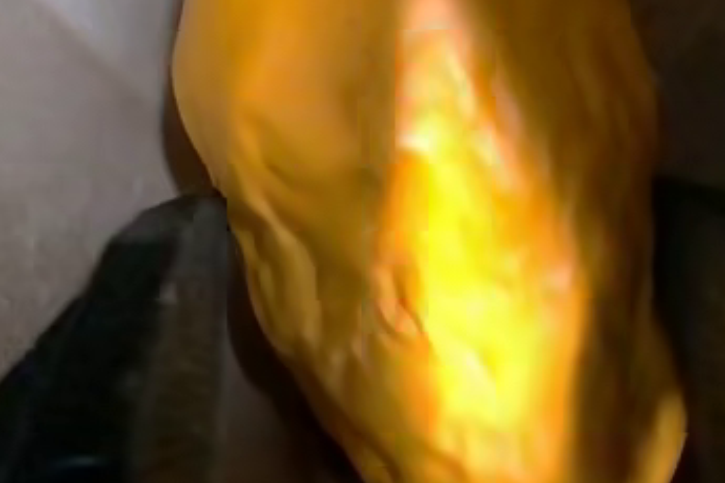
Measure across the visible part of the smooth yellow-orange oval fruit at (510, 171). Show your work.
Actual span ≈ 4.4 cm
Opposite edges: (249, 270), (654, 117)
Span in pixels = √((654 - 249)² + (270 - 117)²) = 433 px
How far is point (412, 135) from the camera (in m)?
0.072
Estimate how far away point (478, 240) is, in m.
0.073
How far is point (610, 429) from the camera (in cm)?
8.0
